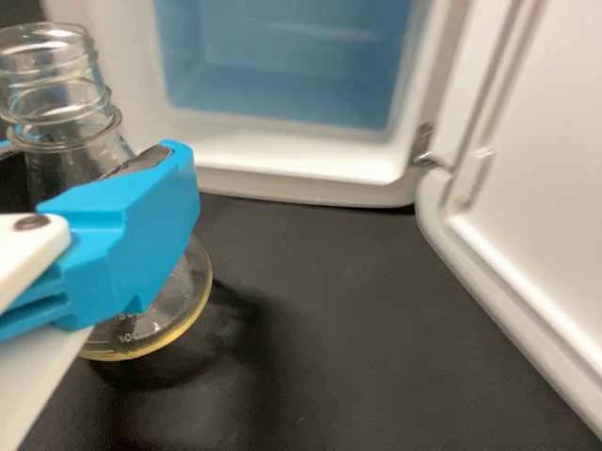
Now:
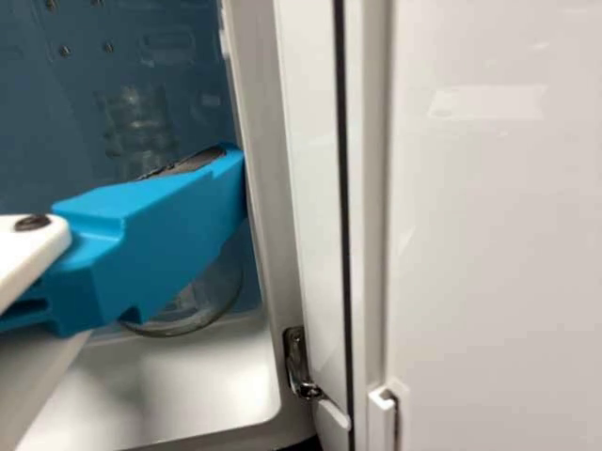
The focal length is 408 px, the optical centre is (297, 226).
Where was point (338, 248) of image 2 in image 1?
[488, 60]
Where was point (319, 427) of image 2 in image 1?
[421, 188]
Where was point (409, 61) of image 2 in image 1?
out of view
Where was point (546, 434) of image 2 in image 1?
[568, 150]
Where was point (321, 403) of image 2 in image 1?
[429, 171]
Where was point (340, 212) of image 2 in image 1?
[500, 36]
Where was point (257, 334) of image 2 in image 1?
[382, 142]
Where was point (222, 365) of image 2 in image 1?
[359, 152]
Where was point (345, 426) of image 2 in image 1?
[445, 178]
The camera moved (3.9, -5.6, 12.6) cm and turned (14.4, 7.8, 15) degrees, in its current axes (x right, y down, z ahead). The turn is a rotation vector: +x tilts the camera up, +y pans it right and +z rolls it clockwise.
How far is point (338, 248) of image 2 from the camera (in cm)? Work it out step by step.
In image 1: (488, 60)
Lens distortion: small
Without the rotation = (488, 60) rotated by (-14.4, -7.8, -15) degrees = (383, 143)
Disparity in y = 143 - 248 = -105 px
Pixels from centre = 143 - 226 = -83 px
Depth = (focal length * move down - pixels from centre * move ahead) / disparity = (408 * (-5.6) - (-83) * 12.6) / (-105) = (-2284.8 - (-1045.8)) / (-105) = -1239 / (-105) = 11.8 cm
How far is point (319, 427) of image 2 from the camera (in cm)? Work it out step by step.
In image 1: (421, 188)
Lens distortion: small
Without the rotation = (421, 188) rotated by (-14.4, -7.8, -15) degrees = (362, 267)
Disparity in y = 267 - 427 = -160 px
Pixels from centre = 267 - 226 = 41 px
Depth = (focal length * move down - pixels from centre * move ahead) / disparity = (408 * (-5.6) - 41 * 12.6) / (-160) = (-2284.8 - 516.6) / (-160) = -2801.4 / (-160) = 17.5 cm
